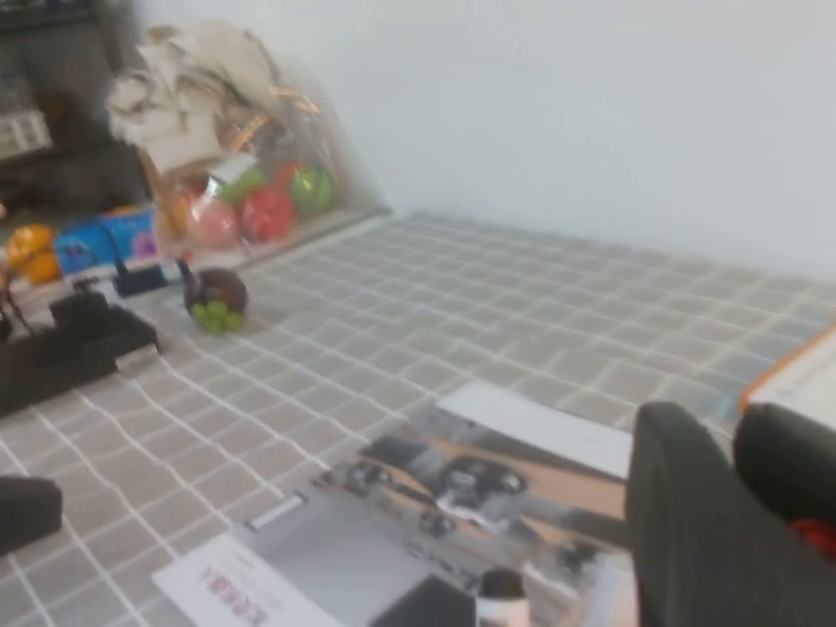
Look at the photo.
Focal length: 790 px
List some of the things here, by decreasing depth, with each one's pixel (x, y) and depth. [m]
beige cloth bag: [199, 80]; 1.158 m
orange fruit: [182, 213]; 1.157 m
clear plastic fruit bag: [234, 154]; 1.157 m
red apple: [267, 213]; 1.118 m
red apple: [212, 222]; 1.109 m
orange fruit: [30, 252]; 1.065 m
blue box: [94, 243]; 1.049 m
orange and white box: [802, 382]; 0.521 m

